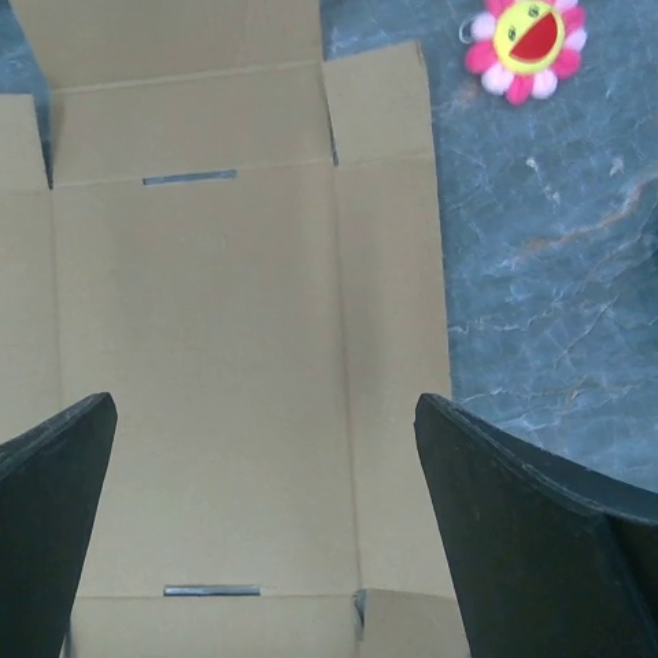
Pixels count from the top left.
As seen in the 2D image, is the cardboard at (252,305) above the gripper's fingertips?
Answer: Yes.
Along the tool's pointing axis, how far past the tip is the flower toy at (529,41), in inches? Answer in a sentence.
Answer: The gripper's remaining advance to be level with the flower toy at (529,41) is 9.2 in.
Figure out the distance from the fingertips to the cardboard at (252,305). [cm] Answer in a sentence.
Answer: Distance from the claw tips to the cardboard at (252,305) is estimated at 18.3 cm.
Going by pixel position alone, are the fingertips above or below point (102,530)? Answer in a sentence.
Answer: In the picture, the fingertips are above point (102,530).
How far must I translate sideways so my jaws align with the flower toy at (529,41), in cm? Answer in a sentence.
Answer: I need to move sideways to line up with the flower toy at (529,41), and the move is 15.0 cm right.
